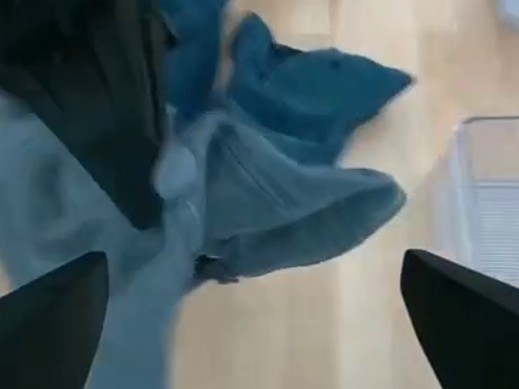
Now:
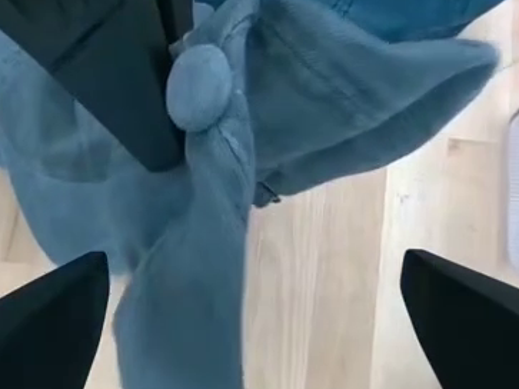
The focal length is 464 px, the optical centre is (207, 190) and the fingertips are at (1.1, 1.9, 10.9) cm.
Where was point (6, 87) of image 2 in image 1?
[1, 186]
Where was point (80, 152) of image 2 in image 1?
[70, 237]
